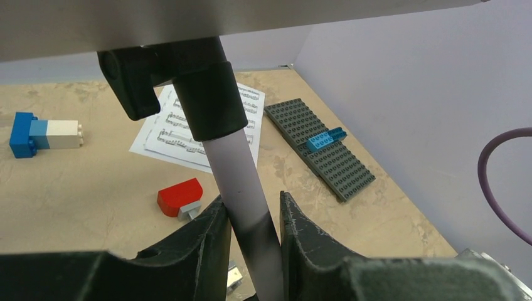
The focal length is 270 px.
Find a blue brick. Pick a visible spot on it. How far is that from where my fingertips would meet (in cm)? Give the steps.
Where the fingertips would meet: pixel (255, 197), depth ≈ 14.8 cm
Blue brick: pixel (21, 142), depth ≈ 37.4 cm
Forward = object depth − fingertip depth = 37.4 − 14.8 = 22.6 cm
Right of the fingertips ≈ -34.2 cm
Down from the fingertips ≈ -3.9 cm
Total distance = √(forward² + right² + down²) = √(22.6² + (-34.2)² + (-3.9)²) = 41.2 cm
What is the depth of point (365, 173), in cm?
62.7
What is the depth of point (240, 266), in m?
0.41
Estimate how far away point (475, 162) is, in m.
0.56
